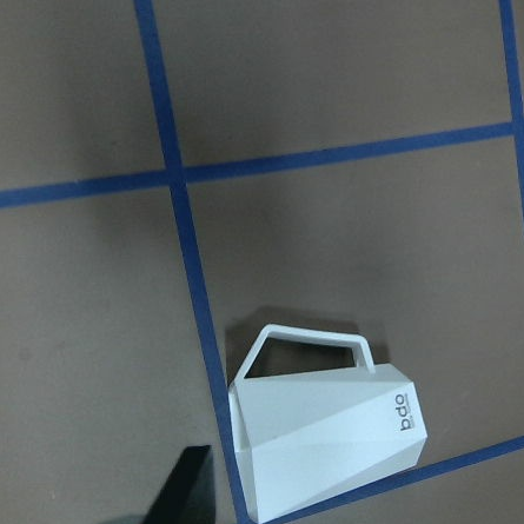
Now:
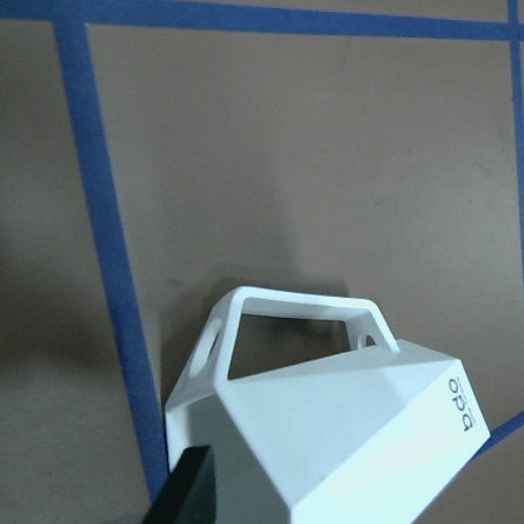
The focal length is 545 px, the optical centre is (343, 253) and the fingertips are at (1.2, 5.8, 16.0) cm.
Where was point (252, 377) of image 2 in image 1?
[261, 378]
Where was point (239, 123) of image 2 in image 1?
[278, 225]
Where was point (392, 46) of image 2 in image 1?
[394, 159]
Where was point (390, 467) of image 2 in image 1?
[329, 442]
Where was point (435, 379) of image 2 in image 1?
[384, 393]
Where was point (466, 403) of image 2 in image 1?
[409, 412]
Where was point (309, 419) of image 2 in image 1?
[282, 406]
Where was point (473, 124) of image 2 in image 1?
[476, 204]
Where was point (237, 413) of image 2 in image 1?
[241, 397]
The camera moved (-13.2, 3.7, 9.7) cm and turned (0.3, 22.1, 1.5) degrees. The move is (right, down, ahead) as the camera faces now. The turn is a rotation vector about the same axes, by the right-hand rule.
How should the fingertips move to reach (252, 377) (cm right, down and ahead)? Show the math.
In image 1: (261, 378)
Lens distortion: small
Corrected for the turn = (261, 378) rotated by (-0.3, -22.1, -1.5) degrees = (24, 405)
Disparity in x = 24 - 252 = -228 px
Pixels from centre = 24 - 343 = -319 px
Depth = (focal length * move right - pixels from centre * move ahead) / disparity = (545 * (-13.2) - (-319) * 9.7) / (-228) = (-7194 - (-3094.3)) / (-228) = -4099.7 / (-228) = 18.0 cm
Right of the camera = (x - centre x) * depth / focal length = (252 - 343) * 18.0 / 545 = -3.0 cm
Down from the camera = (y - centre y) * depth / focal length = (377 - 253) * 18.0 / 545 = 4.1 cm
Offset = (right, down, depth) - fingertips = (-3.0, 4.1, 18.0) - (1.2, 5.8, 16.0) = (-4.2, -1.7, 2.0) cm
Between the fingers? no
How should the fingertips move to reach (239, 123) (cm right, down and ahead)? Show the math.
In image 1: (278, 225)
Lens distortion: small
Corrected for the turn = (278, 225) rotated by (-0.3, -22.1, -1.5) degrees = (41, 229)
Disparity in x = 41 - 239 = -198 px
Pixels from centre = 41 - 343 = -302 px
Depth = (focal length * move right - pixels from centre * move ahead) / disparity = (545 * (-13.2) - (-302) * 9.7) / (-198) = (-7194 - (-2929.4)) / (-198) = -4264.6 / (-198) = 21.5 cm
Right of the camera = (x - centre x) * depth / focal length = (239 - 343) * 21.5 / 545 = -4.1 cm
Down from the camera = (y - centre y) * depth / focal length = (123 - 253) * 21.5 / 545 = -5.1 cm
Offset = (right, down, depth) - fingertips = (-4.1, -5.1, 21.5) - (1.2, 5.8, 16.0) = (-5.3, -10.9, 5.5) cm
Between the fingers? no
